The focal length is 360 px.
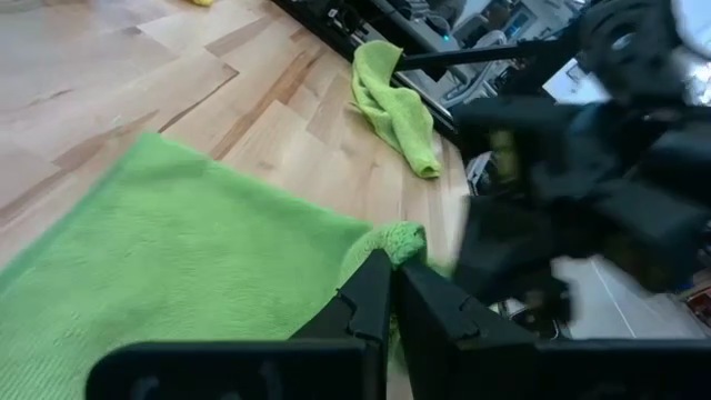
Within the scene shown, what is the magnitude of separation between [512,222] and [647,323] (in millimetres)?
4013

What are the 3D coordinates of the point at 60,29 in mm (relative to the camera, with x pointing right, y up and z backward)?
(-211, 123, -253)

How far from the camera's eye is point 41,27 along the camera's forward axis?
0.243 meters

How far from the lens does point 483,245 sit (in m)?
0.225

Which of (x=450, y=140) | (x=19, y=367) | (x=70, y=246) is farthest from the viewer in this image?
(x=450, y=140)

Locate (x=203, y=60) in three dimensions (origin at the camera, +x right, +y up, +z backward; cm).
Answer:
(-14.8, 13.7, -34.2)

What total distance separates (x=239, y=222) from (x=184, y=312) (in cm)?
7.4

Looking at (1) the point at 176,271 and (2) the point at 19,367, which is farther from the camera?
(1) the point at 176,271

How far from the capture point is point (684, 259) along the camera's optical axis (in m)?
0.189

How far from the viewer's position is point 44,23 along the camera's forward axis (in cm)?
24.7

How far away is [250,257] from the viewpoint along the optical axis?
0.754 ft

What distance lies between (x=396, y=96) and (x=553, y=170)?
1.179ft

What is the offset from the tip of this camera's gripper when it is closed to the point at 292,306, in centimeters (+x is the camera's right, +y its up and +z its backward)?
(-5.1, -4.5, -11.6)

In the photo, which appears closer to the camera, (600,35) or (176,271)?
(176,271)

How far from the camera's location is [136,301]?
0.172 m

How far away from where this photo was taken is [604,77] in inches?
9.90

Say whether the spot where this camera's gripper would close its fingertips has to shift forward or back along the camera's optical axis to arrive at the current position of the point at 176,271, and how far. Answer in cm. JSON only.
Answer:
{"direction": "forward", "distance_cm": 8.3}

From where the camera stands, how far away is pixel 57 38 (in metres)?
0.246

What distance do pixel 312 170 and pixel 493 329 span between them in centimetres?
29.0

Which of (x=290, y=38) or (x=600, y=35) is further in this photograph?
(x=290, y=38)

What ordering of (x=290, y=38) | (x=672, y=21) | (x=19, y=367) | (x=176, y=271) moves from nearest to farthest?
(x=19, y=367)
(x=176, y=271)
(x=672, y=21)
(x=290, y=38)

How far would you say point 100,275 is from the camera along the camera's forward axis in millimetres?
169

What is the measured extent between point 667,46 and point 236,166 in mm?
306

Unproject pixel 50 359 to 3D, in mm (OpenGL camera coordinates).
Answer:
(-121, -61, -139)

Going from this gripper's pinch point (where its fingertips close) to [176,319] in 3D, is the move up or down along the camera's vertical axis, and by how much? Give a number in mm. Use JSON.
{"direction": "down", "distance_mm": 39}

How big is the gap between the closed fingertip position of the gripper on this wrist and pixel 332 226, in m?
0.193

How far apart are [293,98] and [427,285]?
1.197 ft
